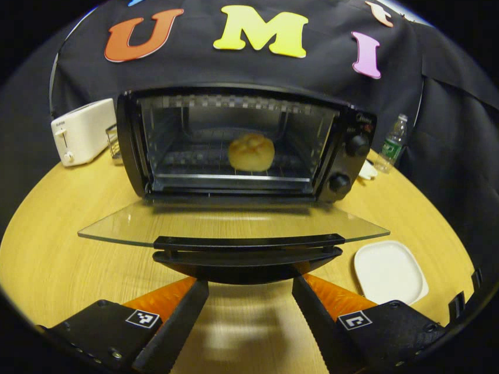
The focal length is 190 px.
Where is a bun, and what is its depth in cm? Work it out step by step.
Pixel: (250, 153)
Opposite edges: (228, 152), (274, 152)
Apparent size = 274 - 228 = 46 px
Actual size ~ 7.0 cm
Distance from the camera = focal length * actual size / apparent size = 190 * 7.0 / 46 = 28.9 cm
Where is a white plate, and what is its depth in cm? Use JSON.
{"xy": [386, 267], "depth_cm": 21.3}
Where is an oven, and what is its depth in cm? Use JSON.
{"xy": [157, 115], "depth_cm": 22.1}
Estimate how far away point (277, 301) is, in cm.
17.6
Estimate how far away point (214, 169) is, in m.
0.279
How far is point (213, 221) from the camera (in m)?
0.259
